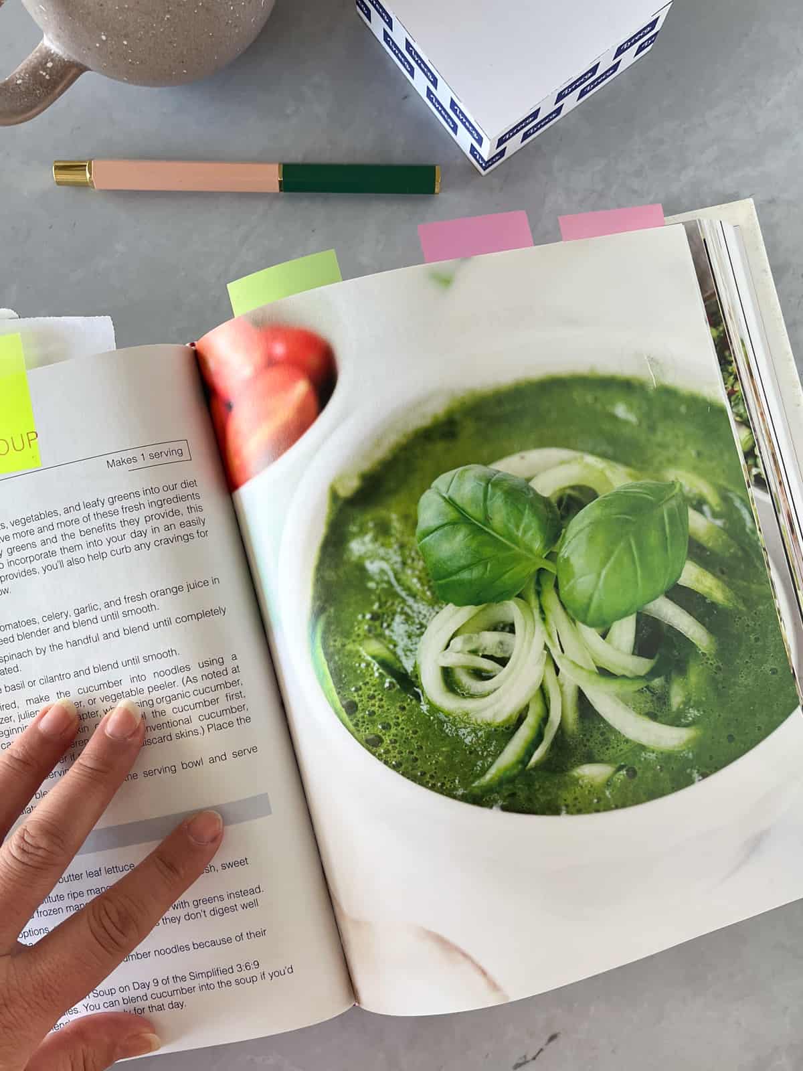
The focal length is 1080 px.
How wide does the pink pen barrel measure in m? Roughly is fine.
Answer: 0.01 meters
What is the Euclidean distance between the yellow sticky note at (284, 281) and the pink pen barrel at (187, 175) in m? Roughly is fine.
Answer: 0.08 meters
Could you tell me how long the pink pen barrel is in the real world in m? Roughly is fine.
Answer: 0.07 meters
